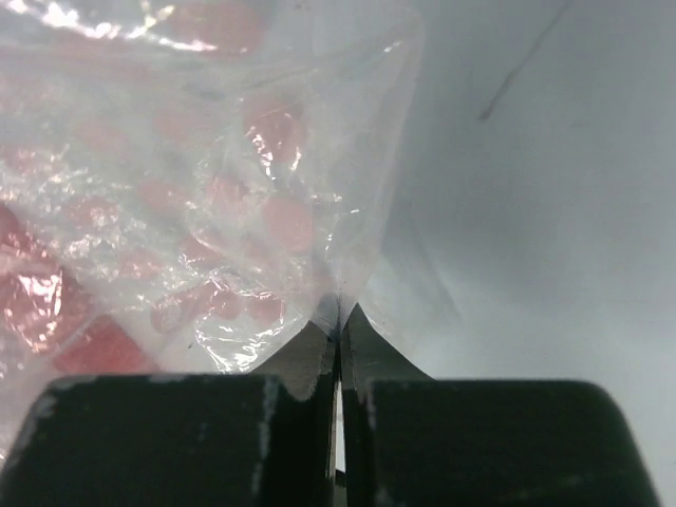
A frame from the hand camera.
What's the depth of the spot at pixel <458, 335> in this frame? I'd estimate 19.2 cm.
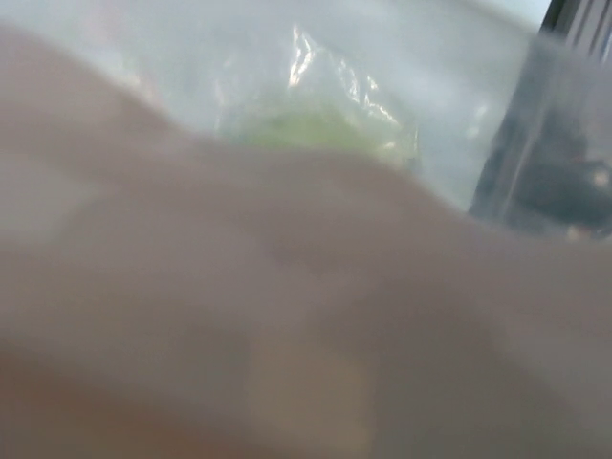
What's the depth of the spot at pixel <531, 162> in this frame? I'd estimate 34.5 cm.
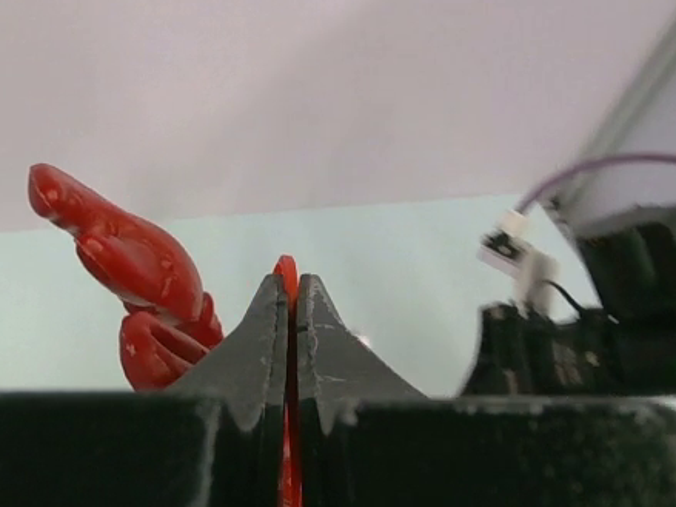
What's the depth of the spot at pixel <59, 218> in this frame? I'd estimate 15.7 cm.
